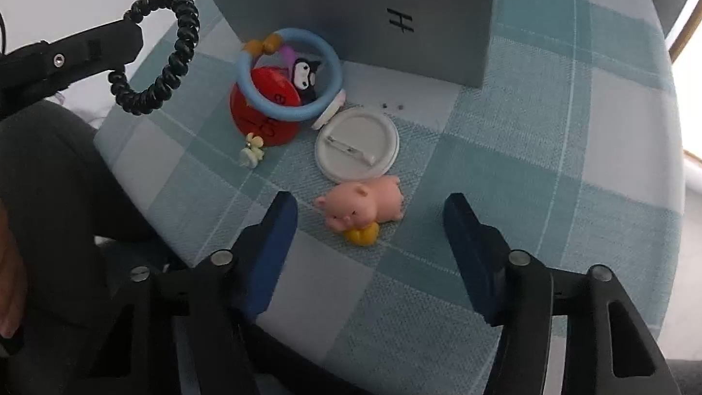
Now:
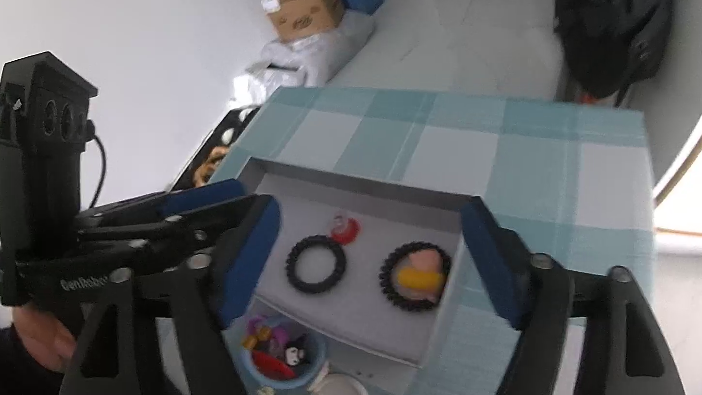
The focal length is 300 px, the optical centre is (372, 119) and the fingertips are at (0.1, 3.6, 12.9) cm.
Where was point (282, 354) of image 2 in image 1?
[290, 70]
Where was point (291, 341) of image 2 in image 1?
[303, 58]
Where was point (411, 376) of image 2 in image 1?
[455, 98]
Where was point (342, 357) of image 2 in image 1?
[363, 86]
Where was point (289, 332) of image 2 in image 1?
[299, 56]
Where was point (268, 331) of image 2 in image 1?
[277, 41]
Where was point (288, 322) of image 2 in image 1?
[301, 38]
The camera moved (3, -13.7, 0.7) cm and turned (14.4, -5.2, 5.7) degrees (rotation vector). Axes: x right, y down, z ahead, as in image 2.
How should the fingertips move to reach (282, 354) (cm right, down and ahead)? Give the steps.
Match in image 1: (290, 70)
Lens distortion: too large to triangulate
Estimated depth: about 14.4 cm
Right of the camera: about -5.8 cm
Down from the camera: about 15.2 cm
From the fingertips = (right, down, depth) - fingertips = (-5.8, 15.2, 14.4) - (0.1, 3.6, 12.9) = (-5.9, 11.6, 1.5) cm
If I closed now, would that point be between the fingertips? no
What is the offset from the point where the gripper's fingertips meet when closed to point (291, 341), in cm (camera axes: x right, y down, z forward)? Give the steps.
Match in image 1: (303, 58)
Lens distortion: too large to triangulate
Estimated depth: about 15.5 cm
Right of the camera: about -5.4 cm
Down from the camera: about 14.8 cm
From the fingertips = (right, down, depth) - fingertips = (-5.4, 14.8, 15.5) - (0.1, 3.6, 12.9) = (-5.5, 11.2, 2.6) cm
If I closed now, would that point be between the fingertips? no
